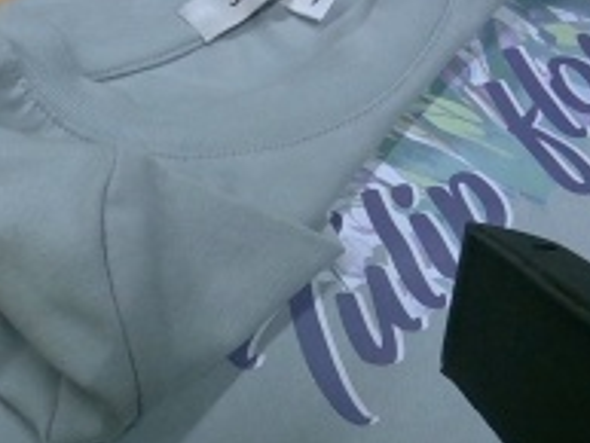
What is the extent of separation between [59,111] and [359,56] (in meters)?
0.081

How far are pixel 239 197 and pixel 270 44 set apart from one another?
0.059 m

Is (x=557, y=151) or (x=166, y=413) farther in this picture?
(x=557, y=151)

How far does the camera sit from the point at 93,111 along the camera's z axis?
0.519 feet

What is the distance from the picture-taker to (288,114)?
0.175 m

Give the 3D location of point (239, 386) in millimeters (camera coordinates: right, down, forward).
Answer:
(-12, 36, 145)

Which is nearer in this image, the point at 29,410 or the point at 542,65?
the point at 29,410

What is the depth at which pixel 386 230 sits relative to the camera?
0.566ft

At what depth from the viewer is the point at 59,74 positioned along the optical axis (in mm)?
157

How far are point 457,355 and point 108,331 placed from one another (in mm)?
61

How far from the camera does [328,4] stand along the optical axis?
198 mm

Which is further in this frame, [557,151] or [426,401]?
[557,151]

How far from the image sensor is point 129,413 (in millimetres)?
123

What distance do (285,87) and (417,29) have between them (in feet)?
0.131

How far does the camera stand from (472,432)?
149 millimetres

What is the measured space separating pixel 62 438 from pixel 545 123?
152mm

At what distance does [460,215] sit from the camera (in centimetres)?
17.9

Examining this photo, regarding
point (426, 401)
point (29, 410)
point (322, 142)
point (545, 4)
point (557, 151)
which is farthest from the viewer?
point (545, 4)

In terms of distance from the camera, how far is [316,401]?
14.7cm

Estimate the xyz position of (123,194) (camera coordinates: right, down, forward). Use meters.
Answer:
(-0.035, -0.006, 0.132)

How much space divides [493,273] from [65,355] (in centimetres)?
7.5

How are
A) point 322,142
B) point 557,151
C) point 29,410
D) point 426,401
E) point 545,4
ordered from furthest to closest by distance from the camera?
1. point 545,4
2. point 557,151
3. point 322,142
4. point 426,401
5. point 29,410

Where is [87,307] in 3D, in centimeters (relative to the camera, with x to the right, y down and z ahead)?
(-3.9, 1.6, 12.1)
